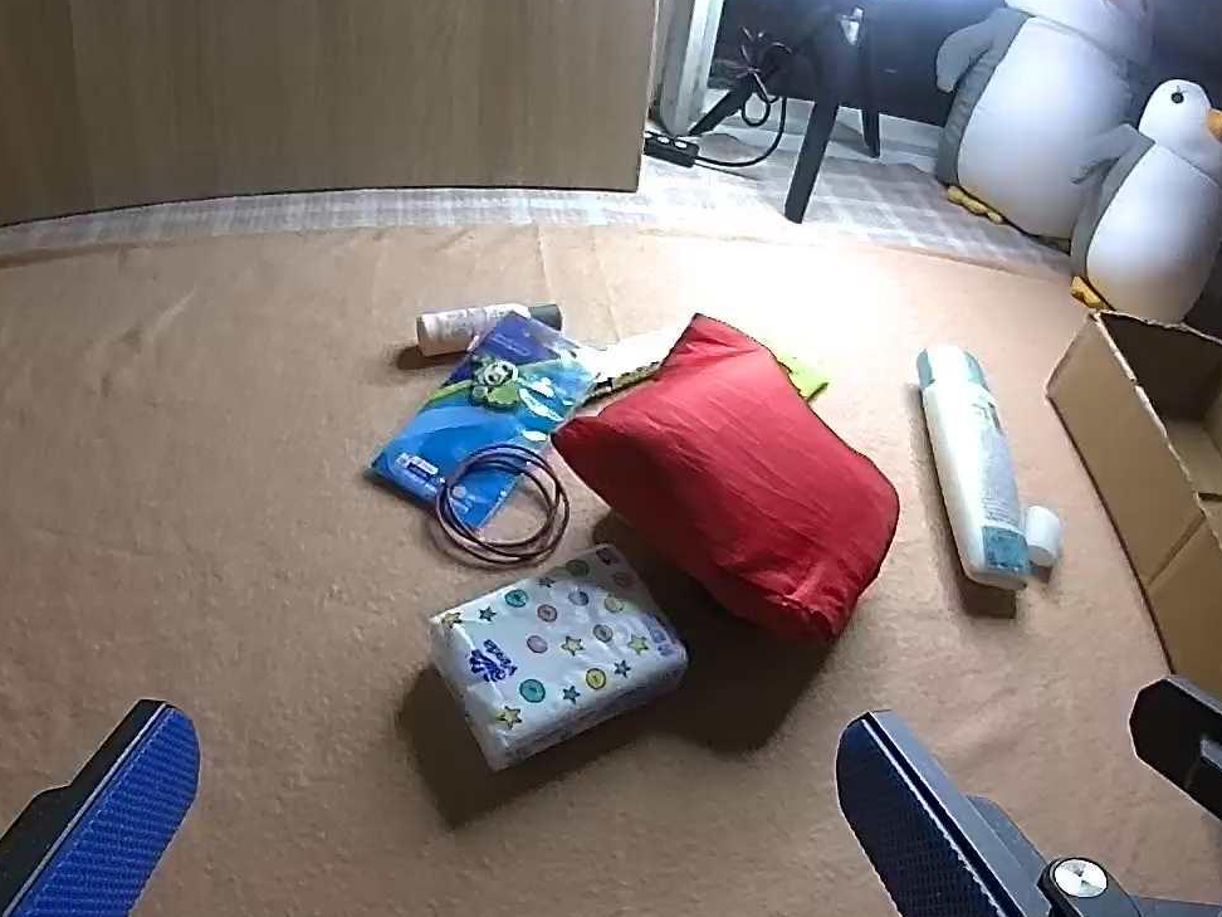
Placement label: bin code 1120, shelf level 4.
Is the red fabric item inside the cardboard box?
No, the red fabric item is lying on the tan cloth.
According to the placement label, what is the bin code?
Bin code 1120.
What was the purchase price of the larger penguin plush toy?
Cannot be determined from the photo.
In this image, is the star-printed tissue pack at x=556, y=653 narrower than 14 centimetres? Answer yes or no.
yes
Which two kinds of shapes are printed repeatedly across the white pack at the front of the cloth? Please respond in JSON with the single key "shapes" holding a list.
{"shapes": ["stars", "circles"]}
